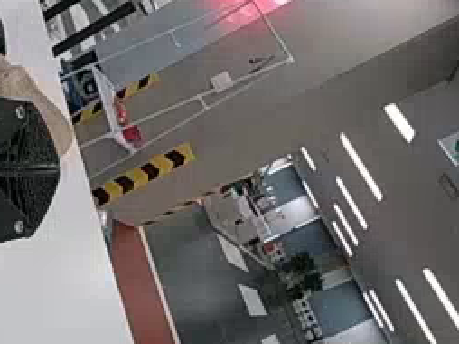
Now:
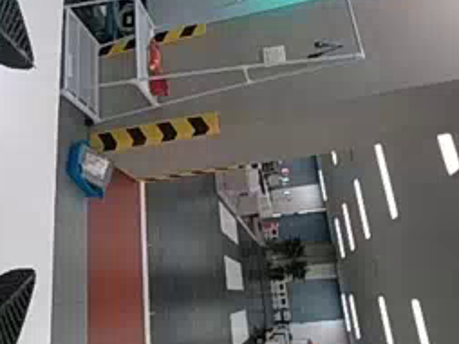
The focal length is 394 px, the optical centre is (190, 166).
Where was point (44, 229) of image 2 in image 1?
[89, 209]
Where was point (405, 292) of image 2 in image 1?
[415, 265]
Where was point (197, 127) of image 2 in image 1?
[175, 159]
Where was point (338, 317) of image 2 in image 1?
[367, 317]
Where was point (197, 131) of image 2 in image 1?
[176, 163]
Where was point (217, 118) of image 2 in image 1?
[189, 146]
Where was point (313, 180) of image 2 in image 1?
[300, 192]
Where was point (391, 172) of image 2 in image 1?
[363, 159]
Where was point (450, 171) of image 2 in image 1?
[408, 139]
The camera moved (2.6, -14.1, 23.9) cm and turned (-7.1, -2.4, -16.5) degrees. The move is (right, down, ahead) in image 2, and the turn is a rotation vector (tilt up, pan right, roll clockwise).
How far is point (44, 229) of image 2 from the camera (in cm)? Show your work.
Same point in image 1: (89, 209)
Lens distortion: small
With the camera's turn undone = (89, 209) rotated by (7.1, 2.4, 16.5) degrees = (105, 133)
Parallax in y = 133 - 229 = -96 px
Pixels from centre = 133 - 166 = -33 px
Depth = (focal length * move down - pixels from centre * move ahead) / parallax = (394 * (-14.1) - (-33) * 23.9) / (-96) = (-5555.4 - (-788.7)) / (-96) = -4766.7 / (-96) = 49.7 cm
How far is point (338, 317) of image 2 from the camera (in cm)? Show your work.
Same point in image 1: (367, 317)
Lens distortion: small
With the camera's turn undone = (367, 317) rotated by (7.1, 2.4, 16.5) degrees = (336, 310)
Parallax in y = 310 - 317 = -7 px, too small to triangulate
Depth by eye: about 1420.5 cm
